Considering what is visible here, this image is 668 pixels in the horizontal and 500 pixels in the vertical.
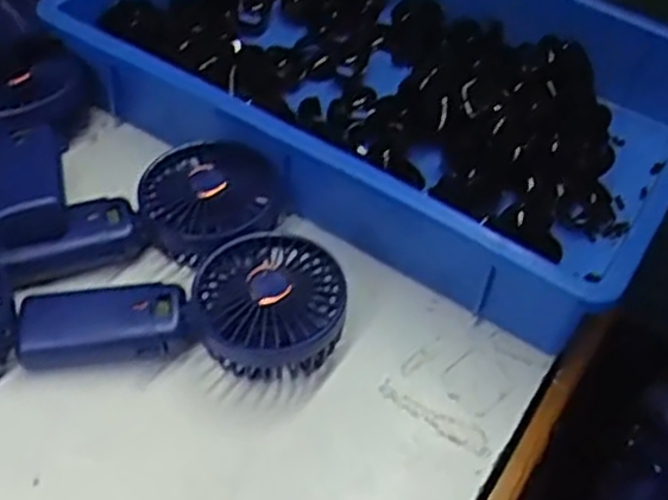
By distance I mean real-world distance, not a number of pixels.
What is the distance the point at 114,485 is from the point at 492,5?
1.581 feet

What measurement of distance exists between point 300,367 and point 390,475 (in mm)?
81

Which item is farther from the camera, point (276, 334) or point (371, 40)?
point (371, 40)

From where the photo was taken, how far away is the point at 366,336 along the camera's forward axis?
0.532 metres

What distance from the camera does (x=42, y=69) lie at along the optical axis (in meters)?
0.606

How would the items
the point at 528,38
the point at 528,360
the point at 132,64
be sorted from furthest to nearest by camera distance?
1. the point at 528,38
2. the point at 132,64
3. the point at 528,360

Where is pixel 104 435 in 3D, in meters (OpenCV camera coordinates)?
(-0.124, 0.100, 0.477)

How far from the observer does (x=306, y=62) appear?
2.278 feet

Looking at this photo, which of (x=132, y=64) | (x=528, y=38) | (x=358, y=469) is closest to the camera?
(x=358, y=469)

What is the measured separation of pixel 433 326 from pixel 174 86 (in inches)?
9.17

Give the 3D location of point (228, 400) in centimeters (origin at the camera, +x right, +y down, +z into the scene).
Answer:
(-5.9, 8.4, 49.5)

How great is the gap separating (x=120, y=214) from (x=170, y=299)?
7.5 cm

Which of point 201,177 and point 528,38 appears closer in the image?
point 201,177

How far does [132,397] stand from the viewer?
1.617 ft

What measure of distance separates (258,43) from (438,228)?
0.287 metres

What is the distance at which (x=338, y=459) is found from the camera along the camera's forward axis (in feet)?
1.577

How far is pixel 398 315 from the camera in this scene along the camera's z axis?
0.544 metres

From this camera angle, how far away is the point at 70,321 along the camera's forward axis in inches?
19.36

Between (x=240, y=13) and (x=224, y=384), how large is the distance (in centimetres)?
37.7

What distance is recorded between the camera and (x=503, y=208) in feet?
1.968

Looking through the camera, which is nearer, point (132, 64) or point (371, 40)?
point (132, 64)

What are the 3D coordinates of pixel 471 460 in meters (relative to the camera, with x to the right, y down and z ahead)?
(0.076, 0.115, 0.485)

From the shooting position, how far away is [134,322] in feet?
1.605
